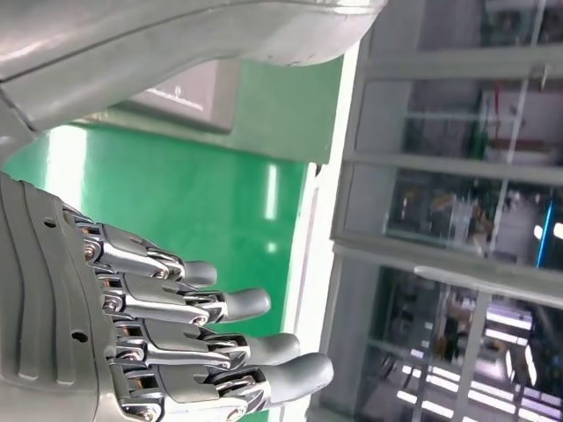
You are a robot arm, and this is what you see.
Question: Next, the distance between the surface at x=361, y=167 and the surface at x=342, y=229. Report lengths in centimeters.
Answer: Roughly 46.0cm.

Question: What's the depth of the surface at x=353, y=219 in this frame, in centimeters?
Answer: Roughly 275.5cm.

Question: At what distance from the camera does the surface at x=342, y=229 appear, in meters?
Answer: Roughly 2.763m.

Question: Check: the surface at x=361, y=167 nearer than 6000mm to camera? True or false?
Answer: True.

